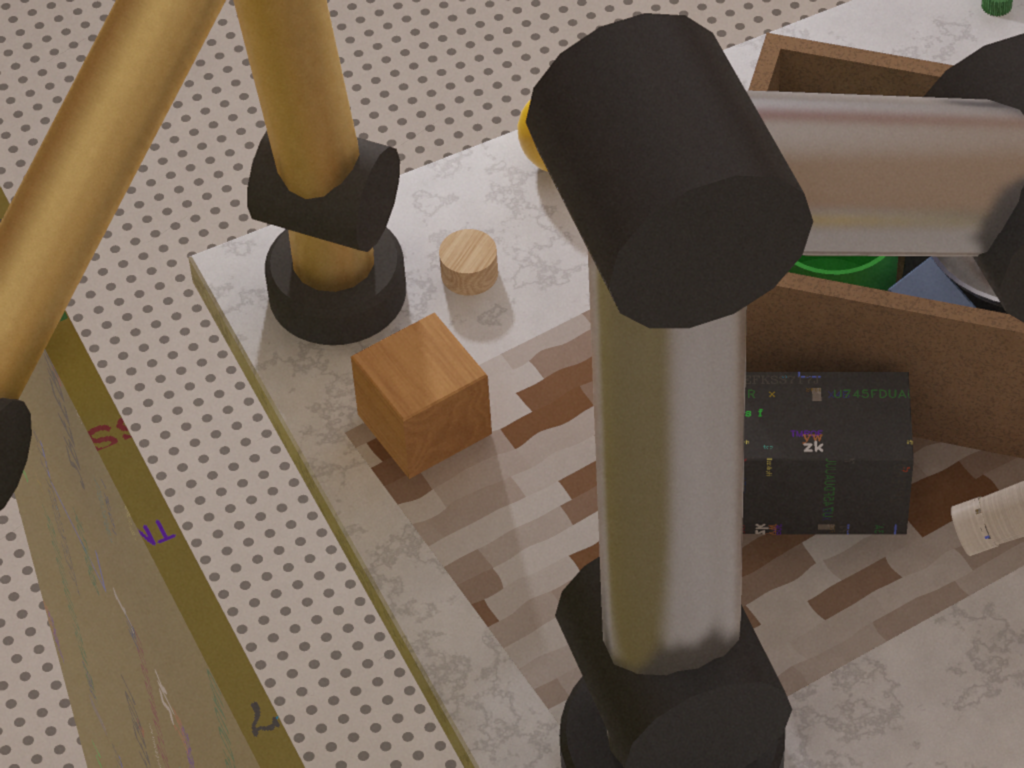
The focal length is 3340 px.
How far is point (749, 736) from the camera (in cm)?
181.9
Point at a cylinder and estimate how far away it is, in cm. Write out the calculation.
Pixel: (468, 262)
Opposite edges: (468, 229), (468, 295)
Size in the image = 295 - 229 = 66 px
True size: about 4.3 cm
Depth = focal length * true size / size in the image = 3340 * 4.3 / 66 = 217.6 cm
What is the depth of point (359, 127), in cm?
307.6
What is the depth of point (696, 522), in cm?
167.0
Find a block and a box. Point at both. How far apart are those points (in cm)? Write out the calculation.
Block: pixel (422, 395), depth: about 201.2 cm
Box: pixel (827, 453), depth: about 195.4 cm
Gap in the image plane: about 24.1 cm
Depth gap = 201.2 - 195.4 = 5.8 cm
Total distance = sqrt(gap in the image plane^2 + depth gap^2) = sqrt(24.1^2 + 5.8^2) = 24.8 cm
